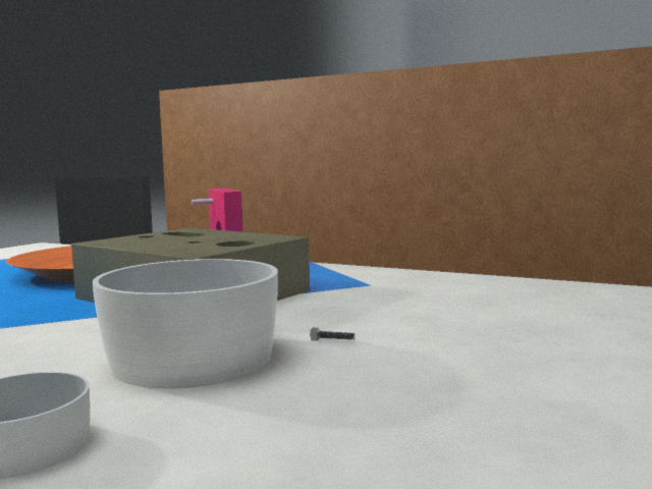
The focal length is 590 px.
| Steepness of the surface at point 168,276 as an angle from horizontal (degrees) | 87 degrees |
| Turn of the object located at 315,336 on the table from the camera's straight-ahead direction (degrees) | 75 degrees |
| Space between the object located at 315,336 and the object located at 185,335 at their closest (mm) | 33 millimeters |
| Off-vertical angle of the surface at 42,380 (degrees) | 2 degrees |
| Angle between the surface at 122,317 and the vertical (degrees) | 4 degrees |
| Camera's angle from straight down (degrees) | 82 degrees |
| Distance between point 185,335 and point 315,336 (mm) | 126 millimeters |
